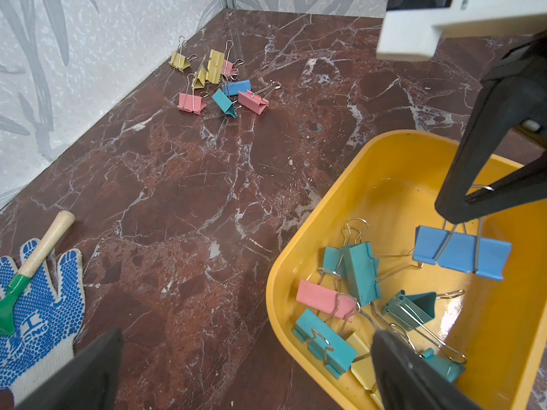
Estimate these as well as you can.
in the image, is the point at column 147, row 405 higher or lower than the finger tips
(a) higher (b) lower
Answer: (b)
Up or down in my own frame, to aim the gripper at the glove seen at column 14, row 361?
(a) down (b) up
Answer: (a)
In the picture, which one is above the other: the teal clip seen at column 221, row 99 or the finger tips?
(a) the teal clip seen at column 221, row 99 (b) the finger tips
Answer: (a)
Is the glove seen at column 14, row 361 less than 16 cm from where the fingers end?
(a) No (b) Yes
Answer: (a)
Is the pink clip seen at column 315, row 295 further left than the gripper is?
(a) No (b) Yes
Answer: (a)
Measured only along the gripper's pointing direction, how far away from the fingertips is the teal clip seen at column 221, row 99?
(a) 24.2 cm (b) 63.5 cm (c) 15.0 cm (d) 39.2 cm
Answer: (d)
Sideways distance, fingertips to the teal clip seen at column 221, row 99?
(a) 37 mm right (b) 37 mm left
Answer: (b)
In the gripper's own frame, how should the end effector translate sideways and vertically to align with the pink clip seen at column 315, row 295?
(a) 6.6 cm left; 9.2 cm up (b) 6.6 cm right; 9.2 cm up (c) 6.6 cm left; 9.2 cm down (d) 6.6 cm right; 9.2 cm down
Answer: (d)
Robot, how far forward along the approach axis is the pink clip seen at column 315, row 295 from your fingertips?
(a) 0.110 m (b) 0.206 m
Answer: (a)
